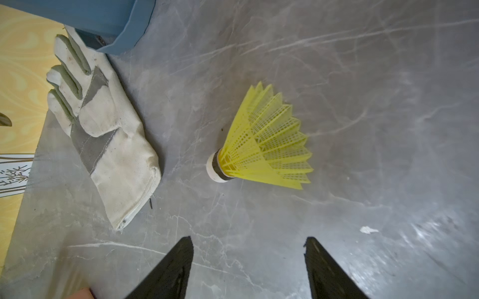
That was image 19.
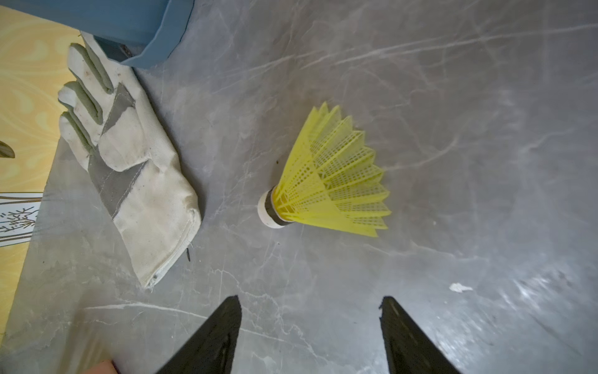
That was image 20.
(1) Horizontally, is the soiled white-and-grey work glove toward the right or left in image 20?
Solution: Left.
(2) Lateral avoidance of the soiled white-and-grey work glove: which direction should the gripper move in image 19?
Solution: Right.
